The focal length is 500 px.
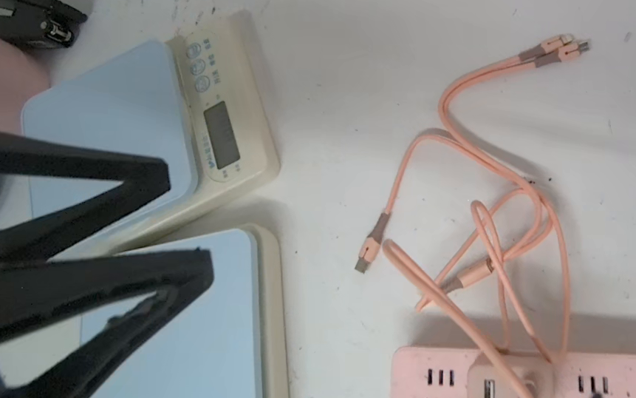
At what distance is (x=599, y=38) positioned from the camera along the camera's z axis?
12.02 inches

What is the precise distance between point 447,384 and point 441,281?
6.1 cm

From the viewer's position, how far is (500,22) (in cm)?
33.7

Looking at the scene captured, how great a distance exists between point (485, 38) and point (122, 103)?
27.1 cm

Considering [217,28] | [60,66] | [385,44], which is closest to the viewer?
[385,44]

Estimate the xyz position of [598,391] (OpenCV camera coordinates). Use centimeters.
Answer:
(15.1, 9.8, 24.9)

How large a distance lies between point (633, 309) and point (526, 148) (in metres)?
0.12

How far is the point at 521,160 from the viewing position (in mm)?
314

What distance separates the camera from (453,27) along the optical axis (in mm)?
352

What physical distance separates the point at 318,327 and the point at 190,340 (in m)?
0.08

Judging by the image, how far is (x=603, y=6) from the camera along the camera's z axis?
1.010 feet

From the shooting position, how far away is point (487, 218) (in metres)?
0.28

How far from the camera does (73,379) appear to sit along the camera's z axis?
0.17 m

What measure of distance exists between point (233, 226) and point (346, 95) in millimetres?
122

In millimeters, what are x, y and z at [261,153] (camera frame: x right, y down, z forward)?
(-36, -31, 373)

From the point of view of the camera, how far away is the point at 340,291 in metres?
0.35

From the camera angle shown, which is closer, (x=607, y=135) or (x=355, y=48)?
(x=607, y=135)

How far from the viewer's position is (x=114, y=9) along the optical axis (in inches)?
19.16

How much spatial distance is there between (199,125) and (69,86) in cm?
10.9

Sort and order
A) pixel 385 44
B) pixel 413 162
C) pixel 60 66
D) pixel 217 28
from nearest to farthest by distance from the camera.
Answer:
pixel 413 162 → pixel 385 44 → pixel 217 28 → pixel 60 66

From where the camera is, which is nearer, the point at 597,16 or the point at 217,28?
the point at 597,16

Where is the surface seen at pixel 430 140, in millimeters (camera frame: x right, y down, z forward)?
(80, -38, 339)

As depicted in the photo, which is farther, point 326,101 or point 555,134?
point 326,101
